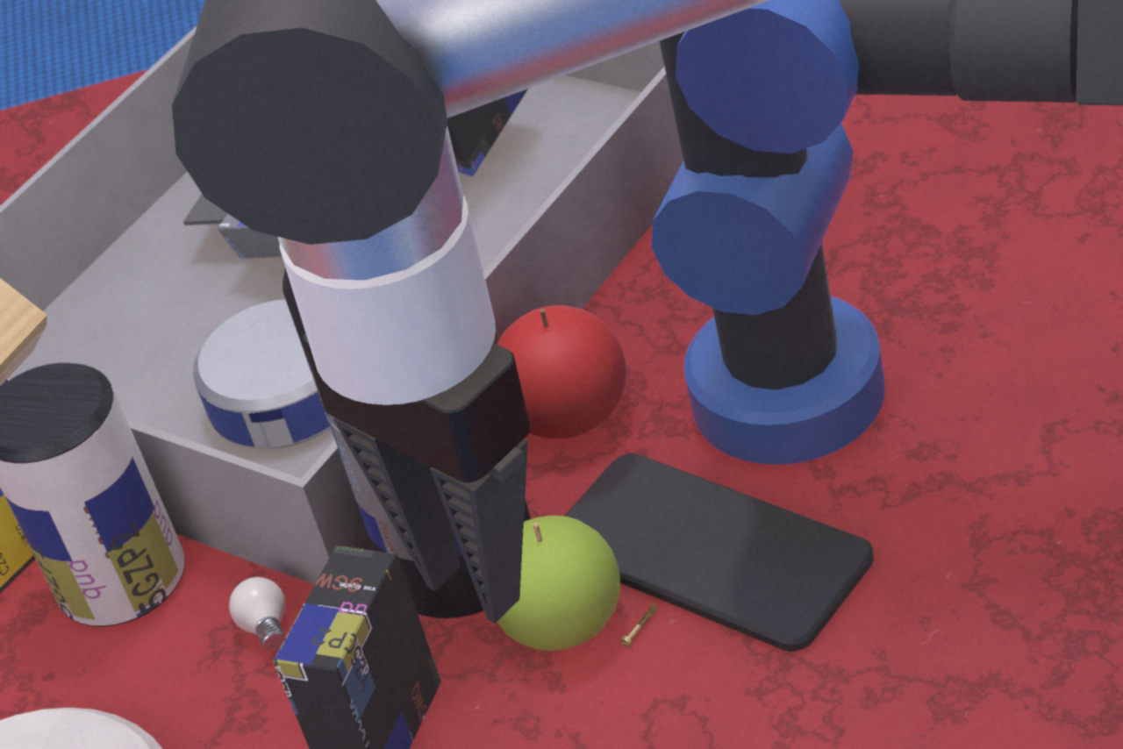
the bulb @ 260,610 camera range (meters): 1.131
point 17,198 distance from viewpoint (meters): 1.325
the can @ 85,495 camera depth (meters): 1.111
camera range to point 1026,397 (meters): 1.168
